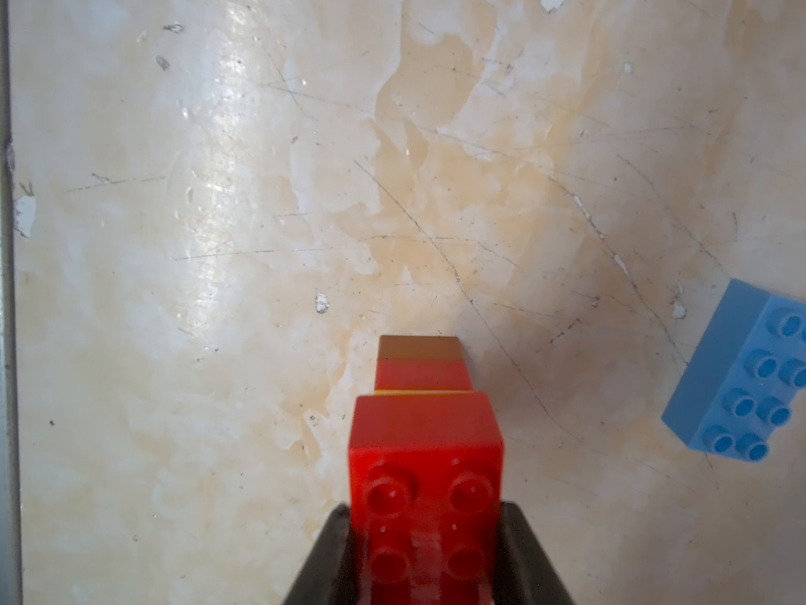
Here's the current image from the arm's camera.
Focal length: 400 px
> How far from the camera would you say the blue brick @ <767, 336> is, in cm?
15.2 cm
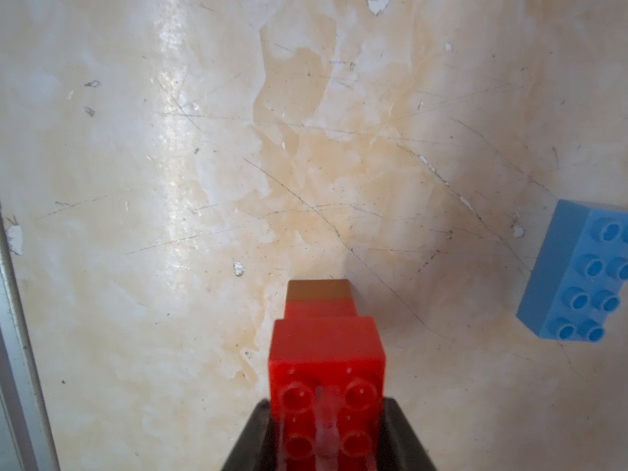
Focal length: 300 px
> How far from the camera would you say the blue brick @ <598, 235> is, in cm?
13.5 cm
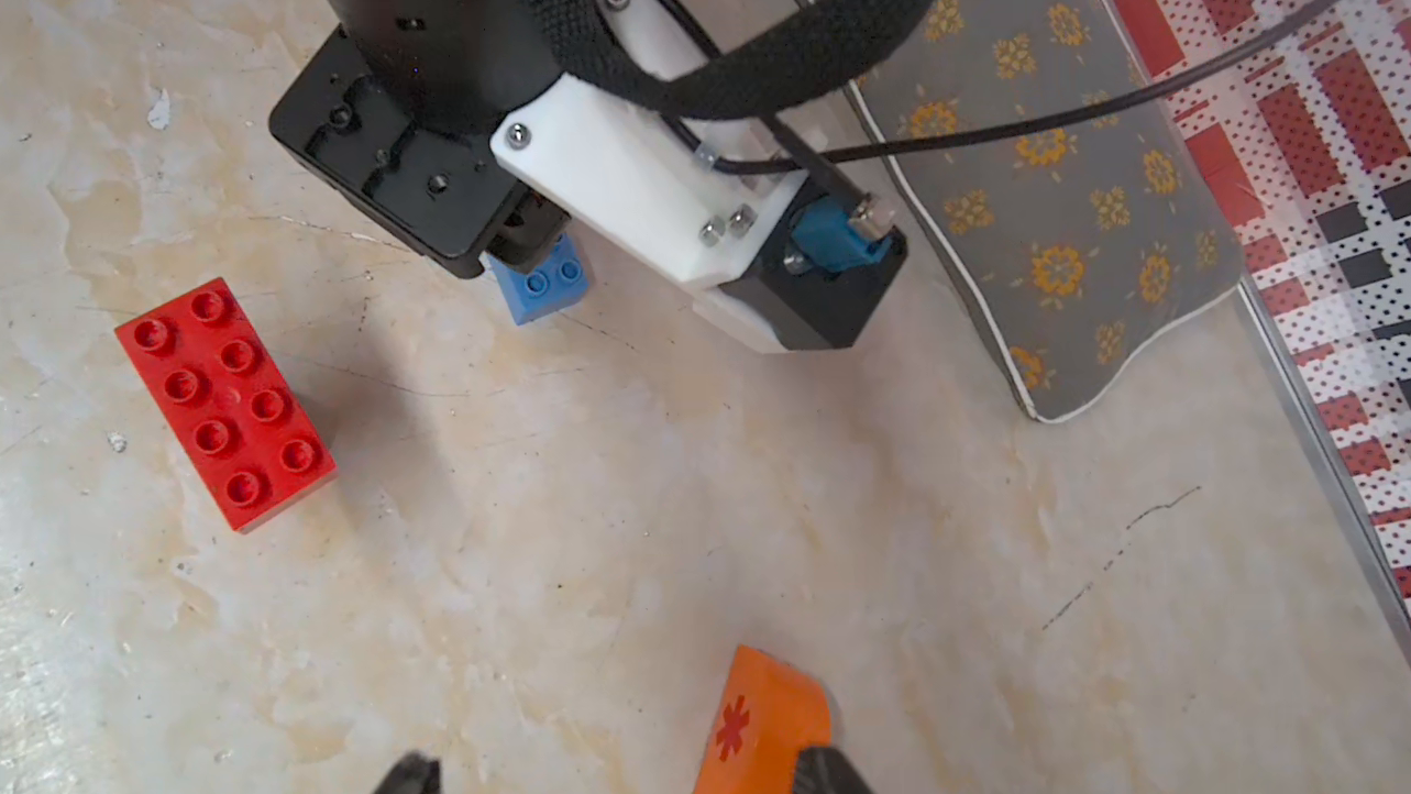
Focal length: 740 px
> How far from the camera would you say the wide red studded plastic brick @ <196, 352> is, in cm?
21.4 cm
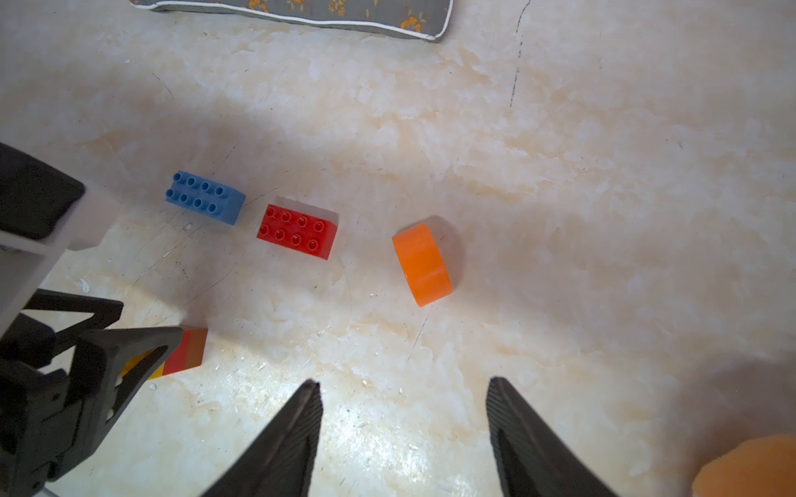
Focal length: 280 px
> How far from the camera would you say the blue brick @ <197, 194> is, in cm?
27.1 cm
